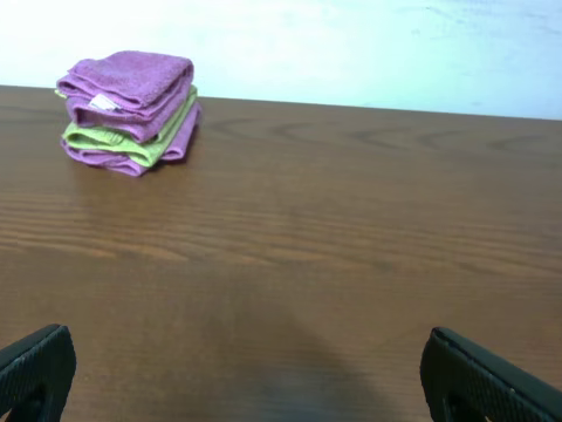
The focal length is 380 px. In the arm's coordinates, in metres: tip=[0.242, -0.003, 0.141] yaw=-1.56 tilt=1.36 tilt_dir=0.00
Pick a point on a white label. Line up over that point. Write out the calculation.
White label: at (100, 101)
Where the gripper would land: below the picture
Offset right in the picture ≈ -0.134 m
Offset up in the picture ≈ 0.290 m
Picture right, in the arm's axes = (cos(yaw), sin(yaw)) = (cos(-1.56), sin(-1.56)) = (0.011, -1.000)
Picture up, in the arm's axes = (-sin(yaw), cos(yaw)) = (1.000, 0.011)
Move = offset right × picture right + offset up × picture up = -0.134 × (0.011, -1.000) + 0.290 × (1.000, 0.011) = (0.289, 0.137) m
Target = tip + move = (0.242, -0.003) + (0.289, 0.137) = (0.531, 0.134) m
Distance to move = √(0.289² + 0.137²) = 0.320 m
Lined up before moving (within 0.02 m)? 0.320 ≥ 0.02, so no
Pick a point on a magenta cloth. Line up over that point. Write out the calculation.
Magenta cloth: at (108, 160)
Where the gripper would land: below the picture
Offset right in the picture ≈ -0.140 m
Offset up in the picture ≈ 0.300 m
Picture right, in the arm's axes = (cos(yaw), sin(yaw)) = (cos(-1.56), sin(-1.56)) = (0.011, -1.000)
Picture up, in the arm's axes = (-sin(yaw), cos(yaw)) = (1.000, 0.011)
Move = offset right × picture right + offset up × picture up = -0.140 × (0.011, -1.000) + 0.300 × (1.000, 0.011) = (0.298, 0.143) m
Target = tip + move = (0.242, -0.003) + (0.298, 0.143) = (0.540, 0.140) m
Distance to move = √(0.298² + 0.143²) = 0.331 m
Lined up before moving (within 0.02 m)? 0.331 ≥ 0.02, so no
